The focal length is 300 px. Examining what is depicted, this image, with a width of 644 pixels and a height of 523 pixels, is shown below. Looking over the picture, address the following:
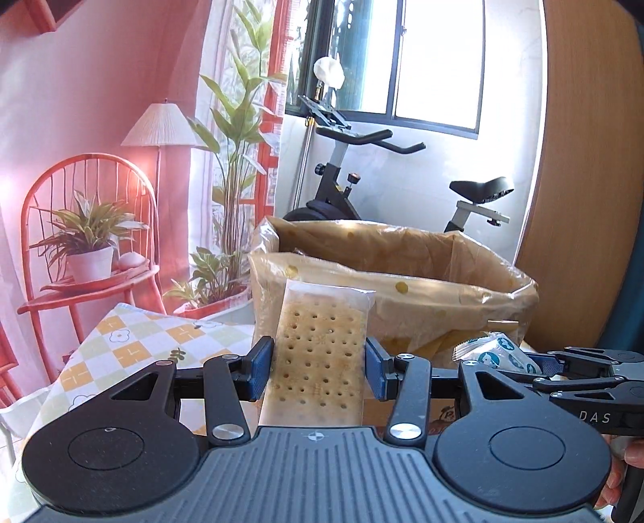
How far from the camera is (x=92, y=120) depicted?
19.84 inches

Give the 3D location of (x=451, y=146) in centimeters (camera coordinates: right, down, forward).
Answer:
(59.4, -56.3, 116.6)

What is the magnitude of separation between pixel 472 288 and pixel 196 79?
2.791ft

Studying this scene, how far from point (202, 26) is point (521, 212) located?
1308 millimetres

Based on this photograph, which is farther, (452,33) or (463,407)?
(452,33)

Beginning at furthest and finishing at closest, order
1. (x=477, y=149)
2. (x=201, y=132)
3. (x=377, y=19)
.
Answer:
1. (x=377, y=19)
2. (x=477, y=149)
3. (x=201, y=132)

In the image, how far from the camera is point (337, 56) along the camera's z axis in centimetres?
146.6

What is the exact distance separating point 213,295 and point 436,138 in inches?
45.29

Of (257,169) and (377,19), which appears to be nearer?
(257,169)

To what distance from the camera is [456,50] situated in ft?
3.371

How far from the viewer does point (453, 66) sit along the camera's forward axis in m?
1.074

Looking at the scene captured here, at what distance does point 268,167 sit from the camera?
3.382ft

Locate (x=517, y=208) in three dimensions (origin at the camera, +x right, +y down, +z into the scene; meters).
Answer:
(0.814, -0.262, 1.018)

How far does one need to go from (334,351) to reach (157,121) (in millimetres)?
789

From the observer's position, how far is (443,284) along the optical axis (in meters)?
0.229

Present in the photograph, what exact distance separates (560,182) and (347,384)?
2.318ft

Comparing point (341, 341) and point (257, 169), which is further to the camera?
point (257, 169)

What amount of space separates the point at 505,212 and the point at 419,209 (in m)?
0.427

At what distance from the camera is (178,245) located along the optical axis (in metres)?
0.843

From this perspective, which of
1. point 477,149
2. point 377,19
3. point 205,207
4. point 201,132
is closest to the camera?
point 201,132

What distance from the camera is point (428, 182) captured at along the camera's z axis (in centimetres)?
129.1

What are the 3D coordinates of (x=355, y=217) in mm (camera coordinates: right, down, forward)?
(157, -230, 1237)

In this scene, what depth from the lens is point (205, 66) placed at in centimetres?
67.1
